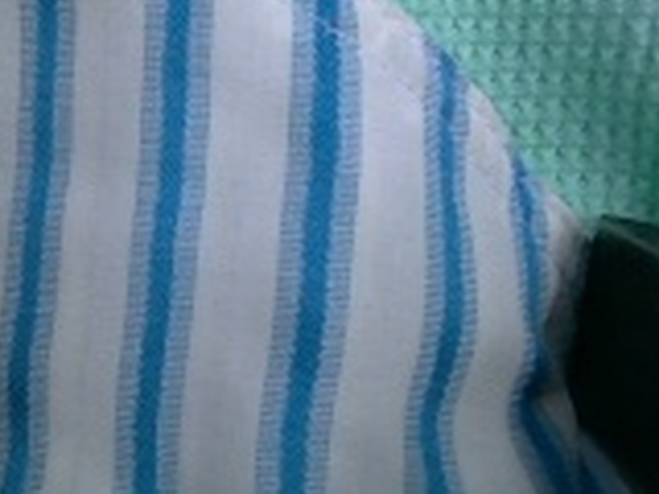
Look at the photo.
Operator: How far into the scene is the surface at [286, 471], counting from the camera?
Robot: 8.8 cm.
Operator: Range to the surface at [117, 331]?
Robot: 8.4 cm.
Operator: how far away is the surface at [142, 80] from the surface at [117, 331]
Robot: 2.4 cm.
